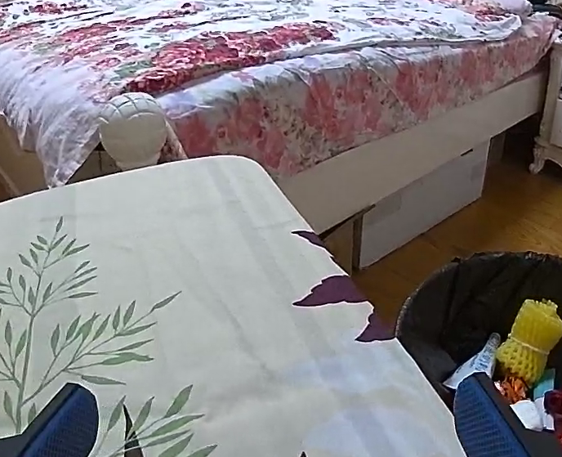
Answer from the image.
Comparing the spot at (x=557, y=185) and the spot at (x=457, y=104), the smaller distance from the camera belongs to the spot at (x=457, y=104).
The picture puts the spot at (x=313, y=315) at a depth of 289 mm.
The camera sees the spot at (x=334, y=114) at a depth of 935 mm.
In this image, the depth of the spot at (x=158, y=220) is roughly 378 mm.
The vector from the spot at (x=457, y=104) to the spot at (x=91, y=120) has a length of 949 mm.
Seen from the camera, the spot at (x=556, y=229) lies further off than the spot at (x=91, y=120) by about 815 mm.
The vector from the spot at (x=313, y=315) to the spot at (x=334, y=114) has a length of 705 mm.
